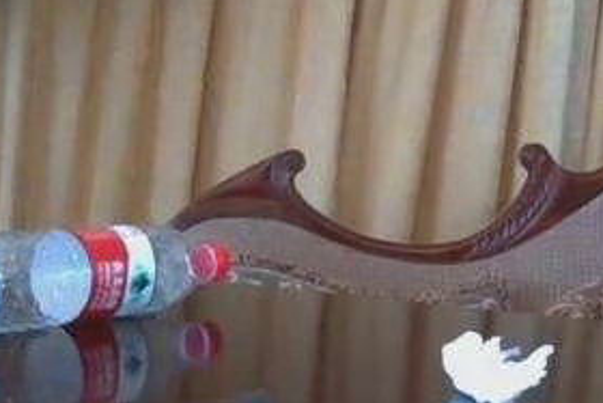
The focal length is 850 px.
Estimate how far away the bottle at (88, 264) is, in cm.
55.7
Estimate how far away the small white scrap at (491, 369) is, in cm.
52.2
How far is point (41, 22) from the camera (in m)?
2.358
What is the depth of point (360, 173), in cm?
248.2
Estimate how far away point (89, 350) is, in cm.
51.0
